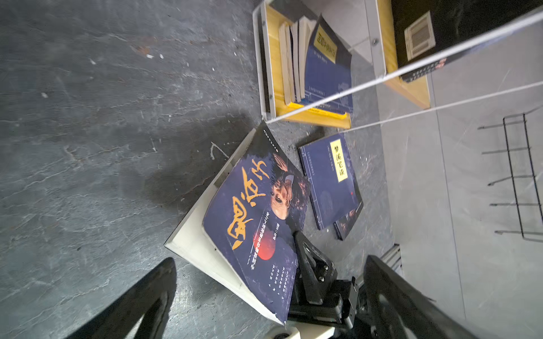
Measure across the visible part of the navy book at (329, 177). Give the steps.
Physical size ≈ 18.6 cm
Edge pixels: (320, 139), (340, 217)
Apparent size = √((340 − 320)² + (217 − 139)²) = 81 px
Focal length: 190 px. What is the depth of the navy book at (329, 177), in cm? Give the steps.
Depth = focal length × physical size ÷ apparent size = 190 × 18.6 ÷ 81 = 43.6 cm
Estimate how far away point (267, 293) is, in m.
0.191
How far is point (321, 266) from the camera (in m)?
0.266
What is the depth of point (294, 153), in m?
0.413
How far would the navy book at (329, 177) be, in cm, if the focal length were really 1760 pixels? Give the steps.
Depth = focal length × physical size ÷ apparent size = 1760 × 18.6 ÷ 81 = 404.1 cm
